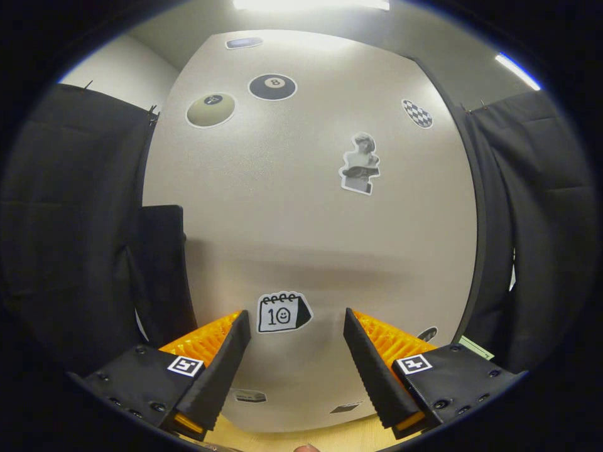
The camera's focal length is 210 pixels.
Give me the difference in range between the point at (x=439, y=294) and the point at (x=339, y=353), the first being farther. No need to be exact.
3 cm

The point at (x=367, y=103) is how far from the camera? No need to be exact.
19 cm

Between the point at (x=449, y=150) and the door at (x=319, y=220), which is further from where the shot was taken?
the point at (x=449, y=150)

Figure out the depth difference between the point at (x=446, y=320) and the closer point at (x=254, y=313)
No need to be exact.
5 cm

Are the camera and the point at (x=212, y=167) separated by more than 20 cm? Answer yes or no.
no

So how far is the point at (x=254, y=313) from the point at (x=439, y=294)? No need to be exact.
20 cm

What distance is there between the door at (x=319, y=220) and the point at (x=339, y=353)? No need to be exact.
14 cm

